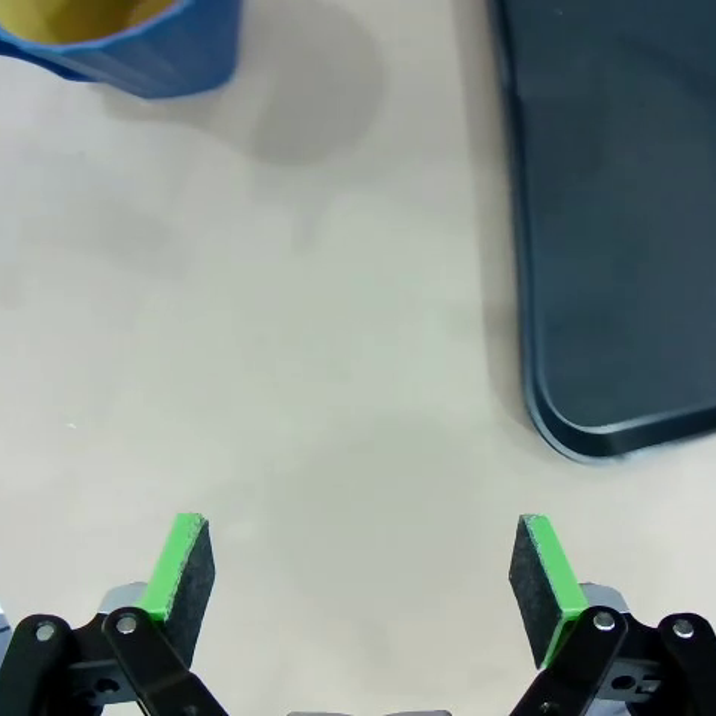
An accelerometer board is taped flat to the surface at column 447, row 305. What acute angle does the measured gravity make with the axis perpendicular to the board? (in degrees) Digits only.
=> 0
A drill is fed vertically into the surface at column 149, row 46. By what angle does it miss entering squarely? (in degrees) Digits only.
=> 84
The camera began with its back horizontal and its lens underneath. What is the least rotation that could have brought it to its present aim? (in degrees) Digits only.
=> 17
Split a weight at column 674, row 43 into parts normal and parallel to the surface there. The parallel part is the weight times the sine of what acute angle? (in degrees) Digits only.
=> 0
